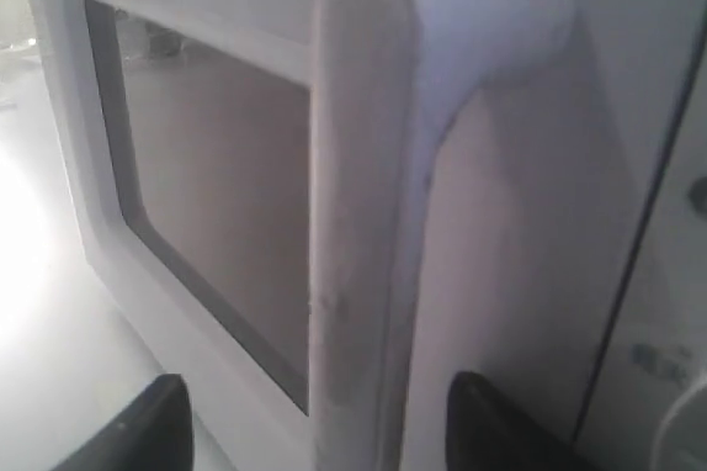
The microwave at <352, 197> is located 5.5cm from the end effector's fingertips.
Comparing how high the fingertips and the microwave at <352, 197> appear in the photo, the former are lower.
